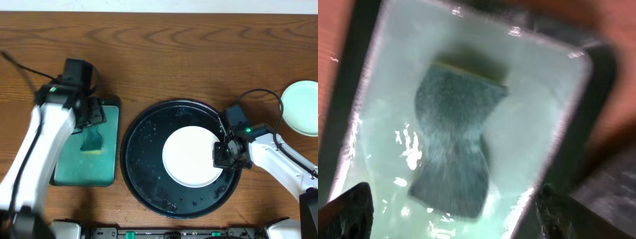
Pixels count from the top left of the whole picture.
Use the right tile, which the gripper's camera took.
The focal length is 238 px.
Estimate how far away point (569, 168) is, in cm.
20.8
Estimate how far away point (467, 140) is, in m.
0.185
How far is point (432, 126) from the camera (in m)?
0.186
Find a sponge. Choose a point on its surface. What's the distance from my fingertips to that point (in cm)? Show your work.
Where the fingertips would meet: at (452, 196), depth ≈ 9.5 cm
Sponge: at (457, 137), depth ≈ 18.5 cm
Ahead = object depth − fingertip depth = 18.5 − 9.5 = 9.0 cm
Right of the fingertips ≈ 0.3 cm
Down from the fingertips ≈ -1.4 cm
Distance = √(ahead² + right² + down²) = √(9.0² + 0.3² + (-1.4)²) = 9.1 cm
